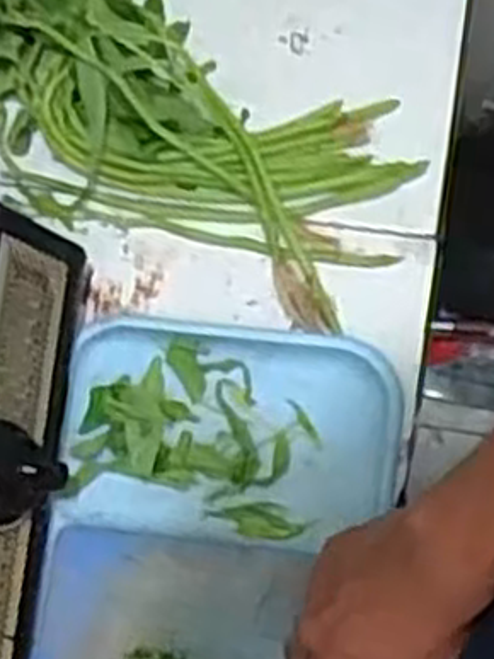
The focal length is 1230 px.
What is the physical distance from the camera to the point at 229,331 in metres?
0.71

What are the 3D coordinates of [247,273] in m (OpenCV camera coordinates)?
(0.001, -0.032, 0.734)

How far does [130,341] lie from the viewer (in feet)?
2.35

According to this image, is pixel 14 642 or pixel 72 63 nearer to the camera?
pixel 14 642

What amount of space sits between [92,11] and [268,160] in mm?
130

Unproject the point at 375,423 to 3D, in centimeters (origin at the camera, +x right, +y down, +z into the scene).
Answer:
(7.5, 5.4, 70.8)

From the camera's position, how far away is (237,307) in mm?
739

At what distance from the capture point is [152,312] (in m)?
0.74

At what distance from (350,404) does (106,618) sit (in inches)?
7.24

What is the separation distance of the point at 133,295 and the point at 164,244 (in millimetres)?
35

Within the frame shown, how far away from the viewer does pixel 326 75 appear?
77.5 cm

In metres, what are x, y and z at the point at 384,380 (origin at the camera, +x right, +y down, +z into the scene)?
(0.079, 0.029, 0.702)

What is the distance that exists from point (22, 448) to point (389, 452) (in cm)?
20.4

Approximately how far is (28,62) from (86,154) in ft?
0.20

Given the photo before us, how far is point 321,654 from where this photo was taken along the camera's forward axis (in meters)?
0.59

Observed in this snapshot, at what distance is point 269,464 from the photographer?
0.71 m

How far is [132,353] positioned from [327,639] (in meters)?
0.21

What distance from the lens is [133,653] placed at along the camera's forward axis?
2.157 feet

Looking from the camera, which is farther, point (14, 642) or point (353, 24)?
point (353, 24)

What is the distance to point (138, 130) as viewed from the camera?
0.74 m
